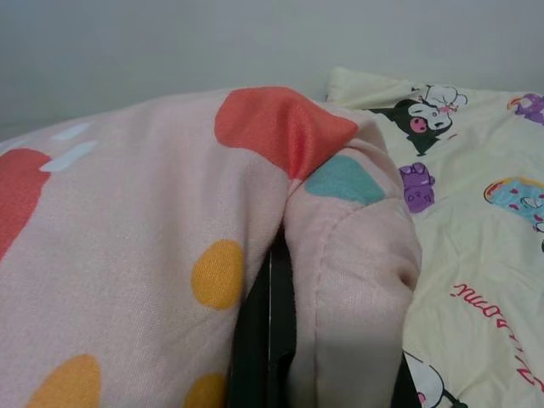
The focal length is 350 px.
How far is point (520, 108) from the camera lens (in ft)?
2.416

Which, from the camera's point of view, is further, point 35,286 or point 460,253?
point 460,253

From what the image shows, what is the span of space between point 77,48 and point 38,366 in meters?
1.000

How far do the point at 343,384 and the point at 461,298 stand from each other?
1.509 ft

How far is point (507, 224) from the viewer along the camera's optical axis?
531 millimetres

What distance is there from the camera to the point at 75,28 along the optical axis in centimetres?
83.0

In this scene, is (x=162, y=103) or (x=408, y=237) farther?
(x=162, y=103)

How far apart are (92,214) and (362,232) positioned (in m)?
0.063

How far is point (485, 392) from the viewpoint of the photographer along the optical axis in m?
0.362

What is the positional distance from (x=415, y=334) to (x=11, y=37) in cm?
109.1

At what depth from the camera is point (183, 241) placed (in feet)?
0.254

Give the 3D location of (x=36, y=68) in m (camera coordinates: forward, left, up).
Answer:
(0.896, 0.622, 0.339)

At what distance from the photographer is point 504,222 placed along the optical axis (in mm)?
533

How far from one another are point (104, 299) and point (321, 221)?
4.9cm

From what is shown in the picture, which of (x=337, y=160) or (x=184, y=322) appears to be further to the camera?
(x=337, y=160)

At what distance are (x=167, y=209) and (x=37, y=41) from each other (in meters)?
1.032

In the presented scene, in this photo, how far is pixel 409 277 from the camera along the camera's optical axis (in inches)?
2.85

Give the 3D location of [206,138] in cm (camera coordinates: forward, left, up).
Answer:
(10.5, 2.0, 1.8)

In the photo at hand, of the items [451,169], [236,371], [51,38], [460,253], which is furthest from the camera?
[51,38]

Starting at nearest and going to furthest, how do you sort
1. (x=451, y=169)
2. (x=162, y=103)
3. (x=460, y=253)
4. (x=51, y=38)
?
1. (x=162, y=103)
2. (x=460, y=253)
3. (x=451, y=169)
4. (x=51, y=38)

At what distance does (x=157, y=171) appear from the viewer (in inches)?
3.72

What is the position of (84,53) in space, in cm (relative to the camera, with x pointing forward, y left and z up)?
(86.4, 47.7, 36.6)

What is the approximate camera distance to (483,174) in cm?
62.2
